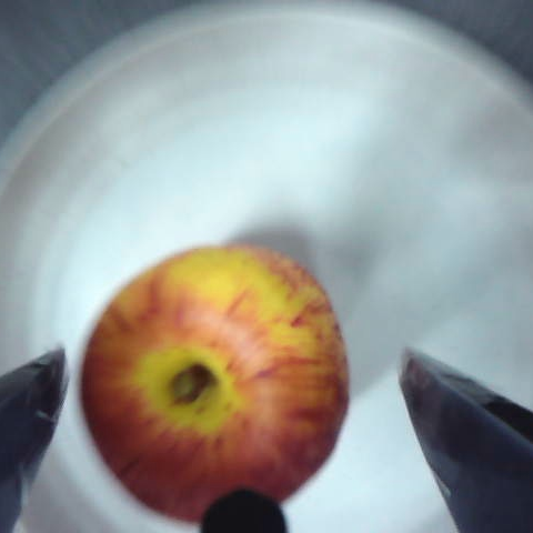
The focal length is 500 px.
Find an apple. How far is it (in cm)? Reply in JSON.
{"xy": [217, 372], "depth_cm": 10.9}
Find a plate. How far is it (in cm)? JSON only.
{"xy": [347, 138], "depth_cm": 16.5}
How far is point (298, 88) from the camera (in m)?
0.162
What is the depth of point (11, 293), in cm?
16.5
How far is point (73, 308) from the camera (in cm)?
17.3
